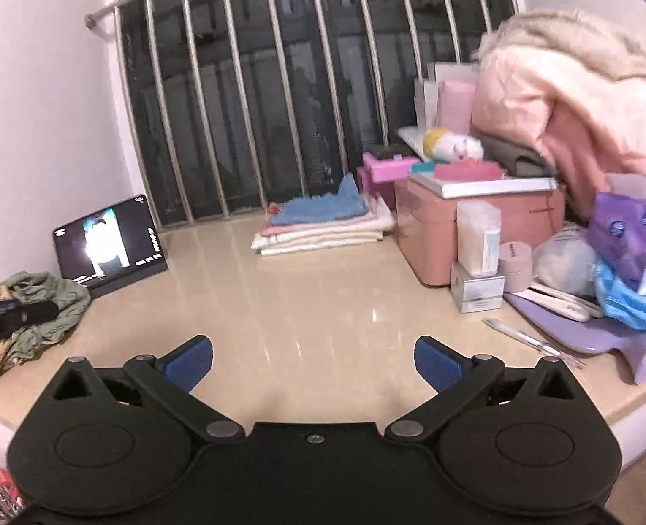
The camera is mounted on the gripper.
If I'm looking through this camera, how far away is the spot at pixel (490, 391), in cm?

7

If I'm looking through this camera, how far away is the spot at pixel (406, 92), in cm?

79

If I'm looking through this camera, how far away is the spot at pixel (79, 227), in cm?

62

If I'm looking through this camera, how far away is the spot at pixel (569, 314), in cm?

27

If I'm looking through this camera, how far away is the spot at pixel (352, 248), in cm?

60

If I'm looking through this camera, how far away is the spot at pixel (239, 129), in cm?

87

